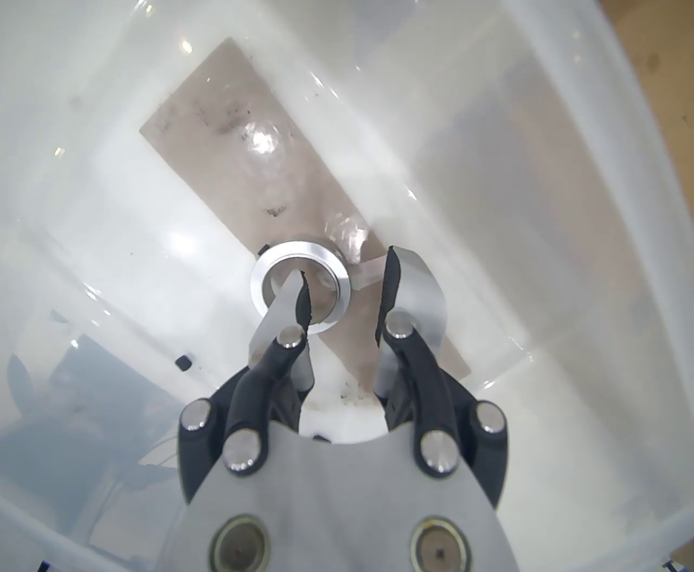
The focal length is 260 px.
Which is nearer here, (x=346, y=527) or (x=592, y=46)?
(x=346, y=527)

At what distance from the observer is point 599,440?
0.621 ft

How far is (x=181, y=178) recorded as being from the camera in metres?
0.121

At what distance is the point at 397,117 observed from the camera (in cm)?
11.3

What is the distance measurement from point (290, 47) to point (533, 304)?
0.176 m

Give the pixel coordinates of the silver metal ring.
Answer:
(304, 250)

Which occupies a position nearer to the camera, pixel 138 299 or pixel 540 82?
pixel 540 82

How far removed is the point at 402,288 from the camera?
0.314 ft

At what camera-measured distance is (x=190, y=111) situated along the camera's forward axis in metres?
0.111

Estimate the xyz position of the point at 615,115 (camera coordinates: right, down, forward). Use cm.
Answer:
(12.8, -7.6, 11.2)

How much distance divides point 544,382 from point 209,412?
19.5cm

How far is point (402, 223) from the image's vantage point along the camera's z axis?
5.04 inches

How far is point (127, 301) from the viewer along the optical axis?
0.143m

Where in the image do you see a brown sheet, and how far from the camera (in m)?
(216, 136), 0.115 m

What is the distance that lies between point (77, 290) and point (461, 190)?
0.218 m

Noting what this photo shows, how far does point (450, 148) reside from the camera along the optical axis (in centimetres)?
11.7

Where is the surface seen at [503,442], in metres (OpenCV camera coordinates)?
(0.039, 0.042, 0.062)

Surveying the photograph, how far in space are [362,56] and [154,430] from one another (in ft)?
0.860

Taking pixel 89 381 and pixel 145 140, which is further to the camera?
pixel 89 381
